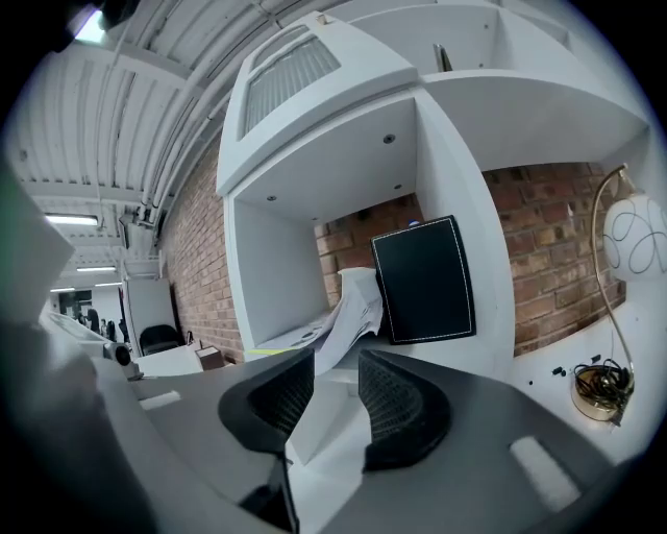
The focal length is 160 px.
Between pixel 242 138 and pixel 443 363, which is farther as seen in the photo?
pixel 242 138

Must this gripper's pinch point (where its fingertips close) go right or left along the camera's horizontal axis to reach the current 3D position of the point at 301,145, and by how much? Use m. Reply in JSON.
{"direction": "left", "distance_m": 0.028}

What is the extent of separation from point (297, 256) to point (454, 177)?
27.7 centimetres

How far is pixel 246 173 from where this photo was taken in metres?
0.178

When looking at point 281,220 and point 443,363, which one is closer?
point 443,363

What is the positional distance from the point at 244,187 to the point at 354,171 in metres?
0.156

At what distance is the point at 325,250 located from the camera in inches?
18.69

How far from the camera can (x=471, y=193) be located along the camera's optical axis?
84 mm

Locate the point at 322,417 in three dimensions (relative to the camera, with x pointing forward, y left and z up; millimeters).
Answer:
(254, 24, -300)

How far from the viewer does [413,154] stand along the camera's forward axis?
0.174m

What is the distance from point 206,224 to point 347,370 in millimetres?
1208

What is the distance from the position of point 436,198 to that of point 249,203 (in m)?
0.267

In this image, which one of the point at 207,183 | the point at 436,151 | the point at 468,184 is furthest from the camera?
the point at 207,183

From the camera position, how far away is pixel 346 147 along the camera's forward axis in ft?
0.507

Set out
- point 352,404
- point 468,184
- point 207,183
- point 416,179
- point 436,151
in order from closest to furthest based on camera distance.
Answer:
point 468,184
point 436,151
point 416,179
point 352,404
point 207,183

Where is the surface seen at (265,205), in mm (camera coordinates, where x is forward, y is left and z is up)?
(241, 115, 109)

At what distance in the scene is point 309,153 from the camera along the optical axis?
0.155m

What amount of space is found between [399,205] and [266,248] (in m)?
0.335

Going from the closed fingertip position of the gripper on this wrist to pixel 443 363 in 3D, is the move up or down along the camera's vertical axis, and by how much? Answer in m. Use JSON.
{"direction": "down", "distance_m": 0.021}

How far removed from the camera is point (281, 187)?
0.674 feet

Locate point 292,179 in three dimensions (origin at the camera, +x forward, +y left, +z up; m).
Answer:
(0.195, 0.057, 0.125)

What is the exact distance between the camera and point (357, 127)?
12.8 centimetres

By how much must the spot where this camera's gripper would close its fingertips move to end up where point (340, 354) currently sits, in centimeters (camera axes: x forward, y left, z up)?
(0.4, -1.2, -0.9)

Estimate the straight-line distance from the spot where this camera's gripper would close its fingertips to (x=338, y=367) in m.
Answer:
0.049

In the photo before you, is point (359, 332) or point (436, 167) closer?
point (359, 332)

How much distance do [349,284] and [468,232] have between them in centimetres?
11.0

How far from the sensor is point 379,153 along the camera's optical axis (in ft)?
0.559
